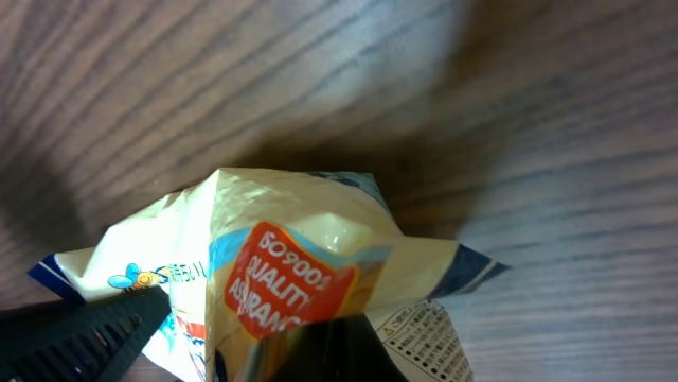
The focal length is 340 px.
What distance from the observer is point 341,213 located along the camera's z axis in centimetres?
8.8

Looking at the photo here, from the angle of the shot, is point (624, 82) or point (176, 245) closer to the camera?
point (624, 82)

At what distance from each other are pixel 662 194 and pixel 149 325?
207 millimetres

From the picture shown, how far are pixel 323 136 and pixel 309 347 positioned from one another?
74mm

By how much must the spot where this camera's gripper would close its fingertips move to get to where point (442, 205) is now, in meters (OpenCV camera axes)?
(0.038, -0.029, 0.027)

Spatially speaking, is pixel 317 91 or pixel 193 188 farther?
pixel 193 188

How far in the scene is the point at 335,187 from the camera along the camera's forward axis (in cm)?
10.0

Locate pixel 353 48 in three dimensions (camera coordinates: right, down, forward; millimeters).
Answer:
(5, -42, 103)

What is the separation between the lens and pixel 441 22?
3.68 inches

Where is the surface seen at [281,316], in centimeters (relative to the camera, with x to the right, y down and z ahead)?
(-1.3, 3.0, 8.1)

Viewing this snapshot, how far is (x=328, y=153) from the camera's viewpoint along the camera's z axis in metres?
0.12

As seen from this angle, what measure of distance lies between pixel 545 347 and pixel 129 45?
0.20 meters

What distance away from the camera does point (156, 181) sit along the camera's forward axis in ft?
0.51

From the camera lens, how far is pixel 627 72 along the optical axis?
0.09 m

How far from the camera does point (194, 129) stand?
0.14 meters

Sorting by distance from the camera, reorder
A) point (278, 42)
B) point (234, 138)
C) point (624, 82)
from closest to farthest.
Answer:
point (624, 82) < point (278, 42) < point (234, 138)

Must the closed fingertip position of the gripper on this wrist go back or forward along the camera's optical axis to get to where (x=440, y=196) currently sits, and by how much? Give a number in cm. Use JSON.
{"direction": "forward", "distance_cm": 2.5}

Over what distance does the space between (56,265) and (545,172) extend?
0.663 ft

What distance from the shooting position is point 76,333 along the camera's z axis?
14.4cm

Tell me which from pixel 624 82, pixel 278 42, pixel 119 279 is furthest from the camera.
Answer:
pixel 119 279

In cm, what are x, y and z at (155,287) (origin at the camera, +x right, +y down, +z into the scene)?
(-8.6, 4.6, 16.2)

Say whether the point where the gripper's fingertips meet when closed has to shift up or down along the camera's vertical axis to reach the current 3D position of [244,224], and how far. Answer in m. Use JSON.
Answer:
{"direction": "up", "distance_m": 0.025}

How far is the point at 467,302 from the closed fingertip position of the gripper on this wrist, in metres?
0.07

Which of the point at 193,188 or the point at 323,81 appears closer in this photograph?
the point at 323,81

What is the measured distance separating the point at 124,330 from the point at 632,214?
0.20 m

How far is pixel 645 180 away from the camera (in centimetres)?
9.9

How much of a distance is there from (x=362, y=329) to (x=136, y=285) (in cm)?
13.2
